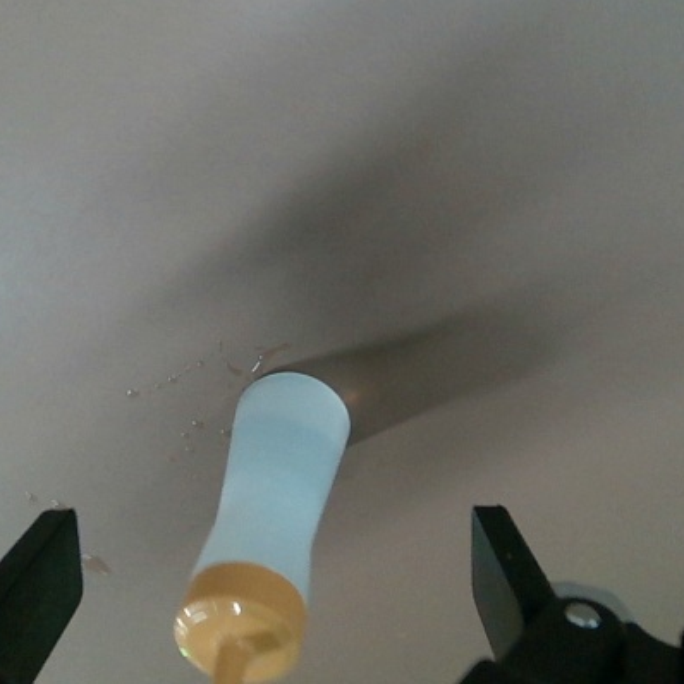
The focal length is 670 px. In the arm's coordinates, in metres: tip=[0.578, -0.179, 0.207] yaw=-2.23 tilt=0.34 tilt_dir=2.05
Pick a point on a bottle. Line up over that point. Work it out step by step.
Bottle: pixel (239, 624)
Spot straight below the gripper: (357, 219)
Error right in the image ≈ -0.030 m
Error up in the image ≈ -0.110 m
Image right, in the arm's axes = (cos(yaw), sin(yaw)) = (cos(-2.23), sin(-2.23)) = (-0.612, -0.790)
Image up, in the arm's axes = (-sin(yaw), cos(yaw)) = (0.790, -0.612)
Move = error right · image right + error up · image up = -0.030 · (-0.612, -0.790) + (-0.110) · (0.790, -0.612) = (-0.069, 0.091) m
Target = tip + move = (0.578, -0.179) + (-0.069, 0.091) = (0.509, -0.088) m
Length of the move = √((-0.069)² + 0.091²) = 0.114 m
Lined up before the move (within 0.02 m)? 0.114 ≥ 0.02, so no
